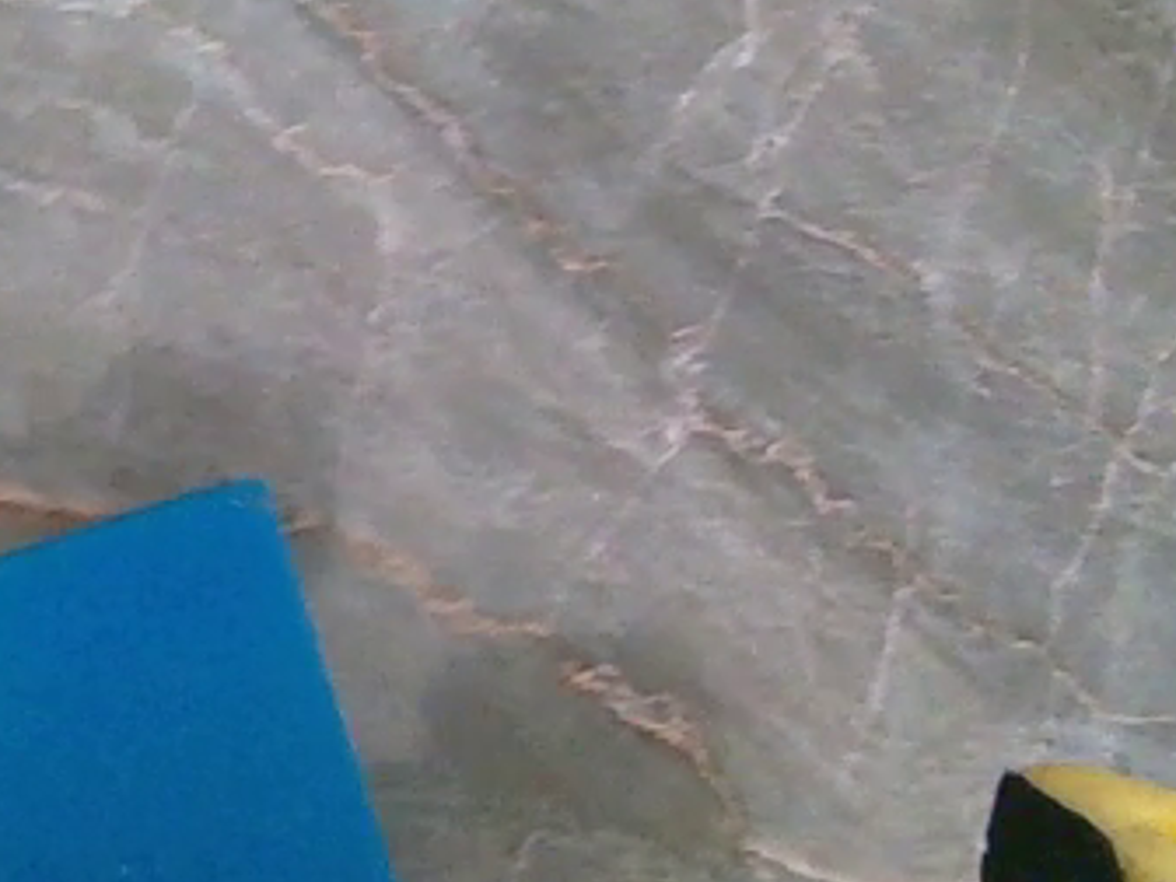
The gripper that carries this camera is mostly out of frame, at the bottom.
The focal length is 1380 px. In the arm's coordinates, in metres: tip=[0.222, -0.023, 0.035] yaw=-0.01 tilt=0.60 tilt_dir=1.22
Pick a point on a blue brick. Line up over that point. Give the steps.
Blue brick: at (110, 841)
Spot straight below the gripper: (417, 845)
Gap right in the picture ≈ -0.021 m
Gap up in the picture ≈ 0.002 m
Picture right, in the arm's axes = (cos(yaw), sin(yaw)) = (cos(-0.01), sin(-0.01)) = (1.000, -0.010)
Picture up, in the arm's axes = (-sin(yaw), cos(yaw)) = (0.010, 1.000)
Move = gap right · picture right + gap up · picture up = -0.021 · (1.000, -0.010) + 0.002 · (0.010, 1.000) = (-0.021, 0.002) m
Target = tip + move = (0.222, -0.023) + (-0.021, 0.002) = (0.201, -0.021) m
Distance to move = √((-0.021)² + 0.002²) = 0.021 m
Lined up before the move (within 0.02 m)? 0.021 ≥ 0.02, so no
